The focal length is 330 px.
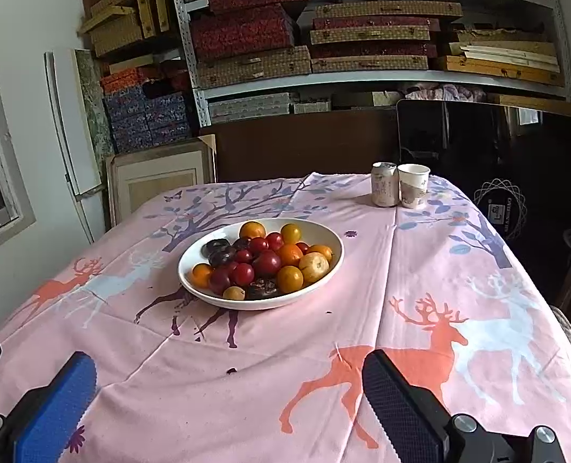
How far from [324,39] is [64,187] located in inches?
57.38

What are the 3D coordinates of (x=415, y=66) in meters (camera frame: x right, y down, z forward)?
(0.602, -0.736, 1.278)

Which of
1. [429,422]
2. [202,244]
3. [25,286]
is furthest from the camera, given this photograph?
[25,286]

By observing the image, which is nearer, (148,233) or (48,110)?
(148,233)

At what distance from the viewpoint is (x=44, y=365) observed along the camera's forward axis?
33.2 cm

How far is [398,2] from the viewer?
1.22 m

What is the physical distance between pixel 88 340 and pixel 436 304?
0.48 metres

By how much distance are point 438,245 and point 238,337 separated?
36.5 cm

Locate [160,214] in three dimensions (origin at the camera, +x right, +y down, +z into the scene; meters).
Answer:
(-0.326, -0.049, 0.832)

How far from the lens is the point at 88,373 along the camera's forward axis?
0.298ft

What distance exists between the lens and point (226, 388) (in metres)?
0.31

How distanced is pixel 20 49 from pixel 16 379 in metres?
1.63

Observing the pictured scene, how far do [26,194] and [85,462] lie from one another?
4.852ft

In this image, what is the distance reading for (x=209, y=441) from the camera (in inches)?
9.64

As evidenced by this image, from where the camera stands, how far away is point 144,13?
1400 millimetres

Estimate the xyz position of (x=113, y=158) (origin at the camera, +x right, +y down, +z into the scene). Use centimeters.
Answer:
(-93.1, -42.4, 163.4)

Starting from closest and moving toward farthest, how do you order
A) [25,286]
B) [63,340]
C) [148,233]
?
[63,340] → [148,233] → [25,286]

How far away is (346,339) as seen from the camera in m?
0.37

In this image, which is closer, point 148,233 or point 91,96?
point 148,233

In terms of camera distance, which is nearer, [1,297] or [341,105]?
[1,297]

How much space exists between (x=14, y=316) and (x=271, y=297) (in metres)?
0.46

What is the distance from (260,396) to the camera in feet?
0.98

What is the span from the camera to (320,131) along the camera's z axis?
4.796 ft
